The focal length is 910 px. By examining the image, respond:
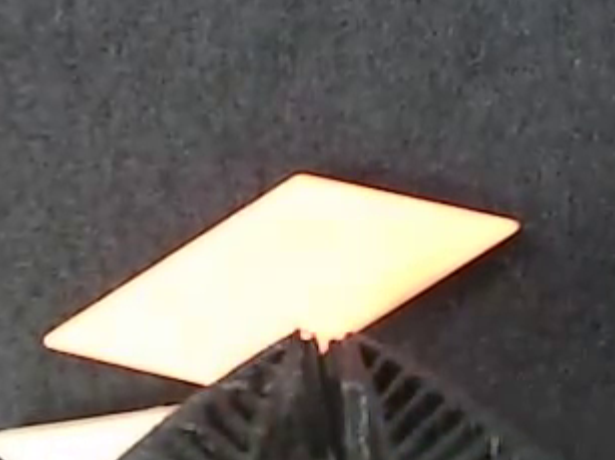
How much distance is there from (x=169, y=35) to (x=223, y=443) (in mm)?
74

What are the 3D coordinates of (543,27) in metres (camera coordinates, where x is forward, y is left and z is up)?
(0.144, -0.038, 0.033)

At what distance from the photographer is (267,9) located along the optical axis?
15.0 cm

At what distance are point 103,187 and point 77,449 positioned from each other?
43 millimetres

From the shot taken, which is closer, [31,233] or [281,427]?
[281,427]

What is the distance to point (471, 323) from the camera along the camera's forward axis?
14.5cm

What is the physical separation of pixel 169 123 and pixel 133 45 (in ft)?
0.046

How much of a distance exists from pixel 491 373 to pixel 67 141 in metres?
0.079

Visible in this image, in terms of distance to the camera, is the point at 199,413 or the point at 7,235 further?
the point at 7,235

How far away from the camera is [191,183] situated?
0.498 ft

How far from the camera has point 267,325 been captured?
14.5cm

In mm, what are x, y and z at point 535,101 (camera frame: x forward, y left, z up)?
(144, -37, 21)

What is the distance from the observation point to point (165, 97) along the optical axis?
153 millimetres

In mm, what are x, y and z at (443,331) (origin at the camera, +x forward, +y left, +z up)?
(145, -22, -16)

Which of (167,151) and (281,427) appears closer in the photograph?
(281,427)

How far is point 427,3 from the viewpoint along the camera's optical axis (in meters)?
0.146

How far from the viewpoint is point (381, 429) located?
11.0cm

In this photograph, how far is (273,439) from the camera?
4.30 inches

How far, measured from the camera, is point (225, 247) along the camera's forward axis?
0.146 m

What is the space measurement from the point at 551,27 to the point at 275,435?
0.079 metres

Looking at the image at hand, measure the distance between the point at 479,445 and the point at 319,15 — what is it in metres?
0.077
